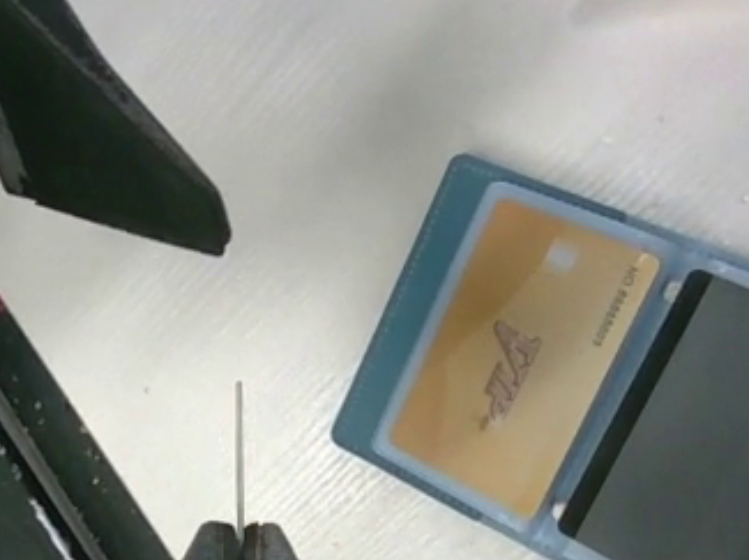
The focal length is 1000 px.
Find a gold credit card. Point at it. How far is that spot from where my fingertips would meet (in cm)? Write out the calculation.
Where the fingertips would meet: pixel (239, 540), depth ≈ 15.0 cm
Gold credit card: pixel (551, 291), depth ≈ 29.9 cm
Forward = object depth - fingertip depth = 29.9 - 15.0 = 14.9 cm
Right of the fingertips ≈ 9.2 cm
Down from the fingertips ≈ -5.8 cm
Straight-line distance = √(forward² + right² + down²) = √(14.9² + 9.2² + (-5.8)²) = 18.4 cm
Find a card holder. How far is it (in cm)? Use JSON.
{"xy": [667, 411], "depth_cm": 28.3}
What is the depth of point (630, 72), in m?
0.297
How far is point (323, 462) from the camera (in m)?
0.351
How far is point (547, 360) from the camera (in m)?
0.300
